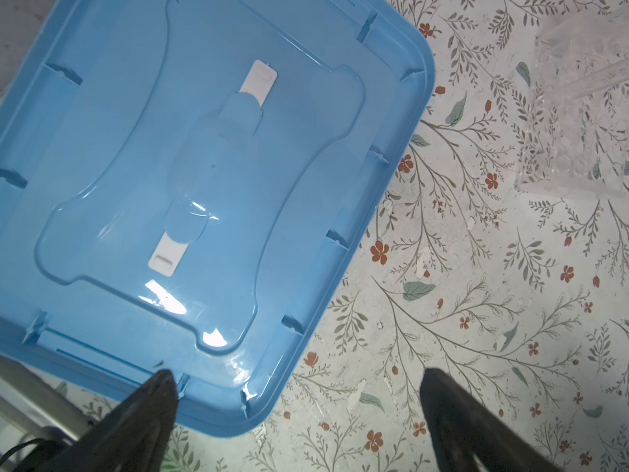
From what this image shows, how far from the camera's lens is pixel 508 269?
0.266 meters

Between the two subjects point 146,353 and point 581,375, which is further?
point 581,375

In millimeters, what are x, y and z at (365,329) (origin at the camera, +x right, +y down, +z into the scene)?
(44, 77, 238)

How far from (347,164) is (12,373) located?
287 mm

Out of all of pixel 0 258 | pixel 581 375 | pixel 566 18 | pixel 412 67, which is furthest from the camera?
pixel 581 375

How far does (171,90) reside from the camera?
184 mm

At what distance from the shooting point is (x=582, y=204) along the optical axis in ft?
0.917

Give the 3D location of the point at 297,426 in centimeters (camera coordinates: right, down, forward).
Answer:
(-1.6, 15.5, 23.1)

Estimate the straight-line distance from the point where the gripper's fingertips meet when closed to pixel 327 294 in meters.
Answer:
0.124

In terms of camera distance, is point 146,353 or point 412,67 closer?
point 146,353

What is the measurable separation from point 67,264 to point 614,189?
1.635 feet

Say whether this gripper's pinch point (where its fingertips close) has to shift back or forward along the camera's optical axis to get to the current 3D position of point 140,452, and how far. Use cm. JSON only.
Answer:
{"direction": "back", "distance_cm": 2.0}

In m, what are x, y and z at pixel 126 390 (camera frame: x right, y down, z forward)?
(-0.138, 0.107, 0.189)

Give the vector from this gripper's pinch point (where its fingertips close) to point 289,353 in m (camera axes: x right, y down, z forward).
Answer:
(-0.016, 0.039, 0.120)

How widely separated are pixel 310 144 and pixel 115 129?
13.9 cm

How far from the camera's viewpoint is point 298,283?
21.5 cm

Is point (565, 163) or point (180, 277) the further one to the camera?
point (565, 163)

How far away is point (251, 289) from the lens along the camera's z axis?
20.8cm

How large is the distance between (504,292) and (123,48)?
37.3 cm

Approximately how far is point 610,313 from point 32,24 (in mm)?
586

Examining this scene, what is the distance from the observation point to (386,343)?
244 mm

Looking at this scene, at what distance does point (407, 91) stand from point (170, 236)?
0.718ft

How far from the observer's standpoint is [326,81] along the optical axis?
20.9cm

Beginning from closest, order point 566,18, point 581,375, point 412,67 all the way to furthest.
point 412,67, point 566,18, point 581,375

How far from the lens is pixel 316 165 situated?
0.212 meters

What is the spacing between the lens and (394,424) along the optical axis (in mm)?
251

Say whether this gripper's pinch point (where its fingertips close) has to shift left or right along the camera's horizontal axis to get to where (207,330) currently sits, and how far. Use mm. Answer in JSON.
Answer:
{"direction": "left", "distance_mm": 78}
